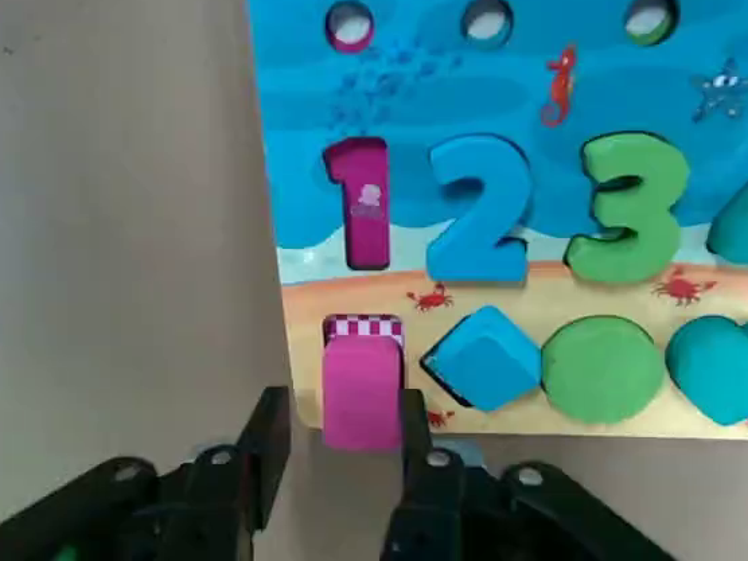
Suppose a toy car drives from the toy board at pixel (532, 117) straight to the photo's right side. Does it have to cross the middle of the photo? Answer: No.
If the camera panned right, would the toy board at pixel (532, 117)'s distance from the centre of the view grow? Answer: No.
